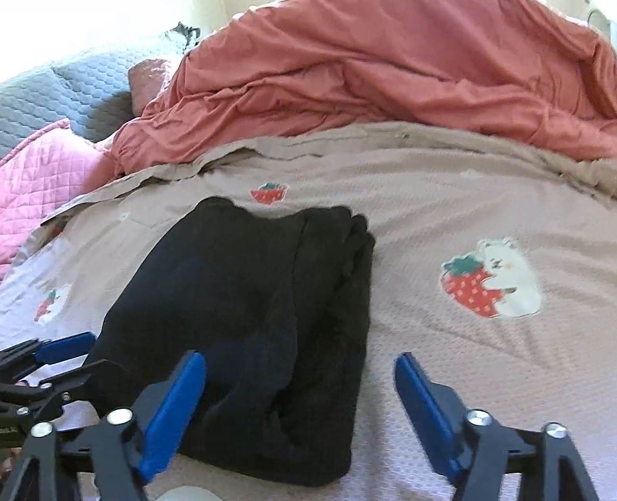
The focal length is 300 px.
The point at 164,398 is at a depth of 7 centimeters.
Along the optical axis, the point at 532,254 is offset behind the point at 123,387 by 8 centimeters.
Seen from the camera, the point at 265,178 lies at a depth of 46 centimeters.
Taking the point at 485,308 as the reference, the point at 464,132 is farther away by 18 centimeters.
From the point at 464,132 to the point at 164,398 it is 47 centimeters.
